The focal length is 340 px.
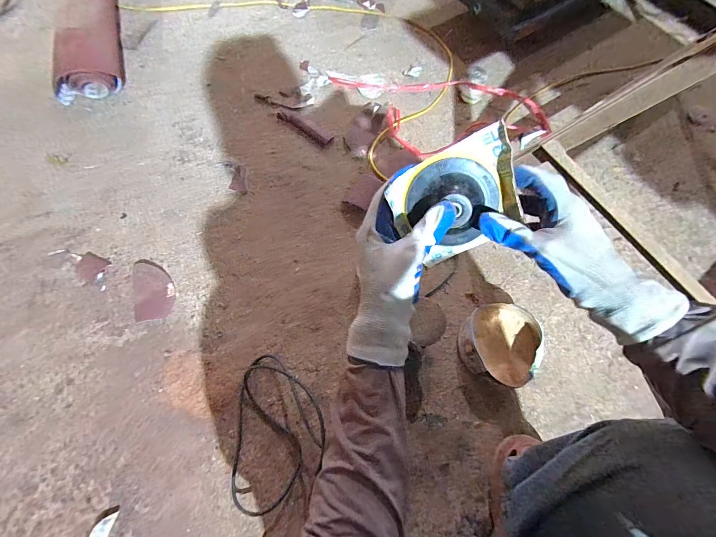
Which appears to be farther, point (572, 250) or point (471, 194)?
point (471, 194)

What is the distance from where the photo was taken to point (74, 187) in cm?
82.2

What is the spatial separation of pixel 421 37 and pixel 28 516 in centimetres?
139.8

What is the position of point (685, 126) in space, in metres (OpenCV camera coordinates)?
(0.866, -0.376, 0.905)

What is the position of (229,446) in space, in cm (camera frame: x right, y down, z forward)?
(-23.2, 32.1, 61.8)

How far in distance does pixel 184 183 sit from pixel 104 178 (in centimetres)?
19.8

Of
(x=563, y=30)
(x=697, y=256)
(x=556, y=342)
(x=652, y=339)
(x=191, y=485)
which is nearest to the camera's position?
(x=652, y=339)

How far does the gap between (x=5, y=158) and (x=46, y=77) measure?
0.257 metres

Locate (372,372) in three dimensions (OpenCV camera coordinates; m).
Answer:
(0.013, 0.095, 0.312)

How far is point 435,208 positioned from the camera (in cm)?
31.0

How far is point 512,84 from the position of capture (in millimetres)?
963

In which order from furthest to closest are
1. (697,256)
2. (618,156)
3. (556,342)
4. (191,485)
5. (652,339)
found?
(618,156)
(697,256)
(556,342)
(191,485)
(652,339)

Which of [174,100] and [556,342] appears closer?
[556,342]

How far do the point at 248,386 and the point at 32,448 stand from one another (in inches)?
15.28

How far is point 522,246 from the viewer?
0.974 ft

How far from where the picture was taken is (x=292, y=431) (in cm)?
62.9

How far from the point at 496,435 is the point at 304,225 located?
57.6 cm

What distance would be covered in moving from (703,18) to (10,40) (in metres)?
2.022

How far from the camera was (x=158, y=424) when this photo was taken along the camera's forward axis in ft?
2.052

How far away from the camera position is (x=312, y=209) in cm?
79.2

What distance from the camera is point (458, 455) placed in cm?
62.4

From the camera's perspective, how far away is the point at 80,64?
86.4 cm

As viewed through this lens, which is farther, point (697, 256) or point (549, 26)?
point (549, 26)
